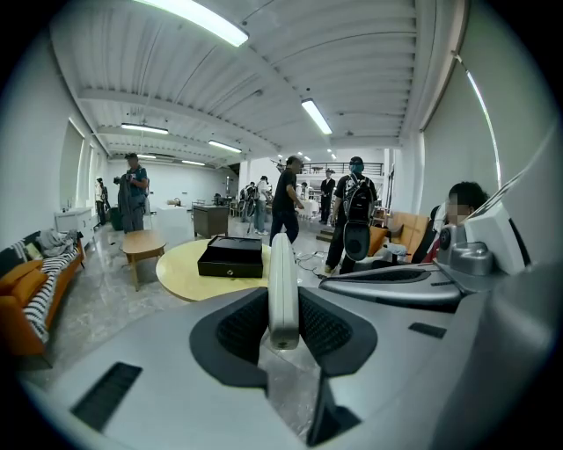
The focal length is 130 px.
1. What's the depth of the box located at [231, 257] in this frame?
That's 60.6 cm.
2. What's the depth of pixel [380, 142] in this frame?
That's 294.5 cm.
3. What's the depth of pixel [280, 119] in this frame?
That's 279.2 cm.
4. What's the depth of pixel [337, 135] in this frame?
That's 338.0 cm.
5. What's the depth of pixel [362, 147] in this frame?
That's 328.0 cm.
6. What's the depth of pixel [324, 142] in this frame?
That's 381.6 cm.
